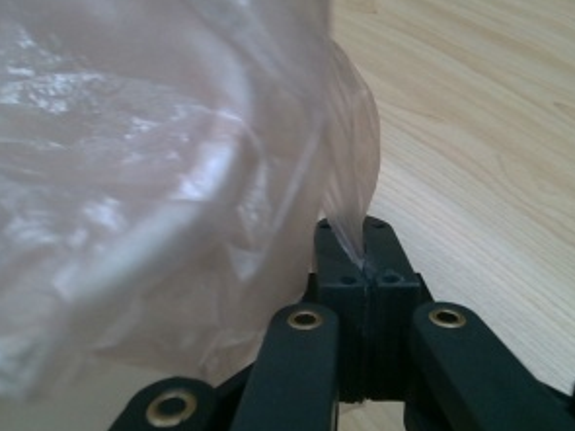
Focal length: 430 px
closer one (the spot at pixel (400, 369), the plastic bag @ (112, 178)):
spot at pixel (400, 369)
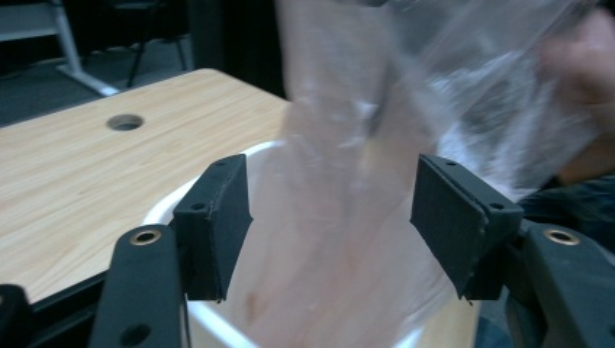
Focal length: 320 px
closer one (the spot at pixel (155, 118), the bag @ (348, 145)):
bag @ (348, 145)
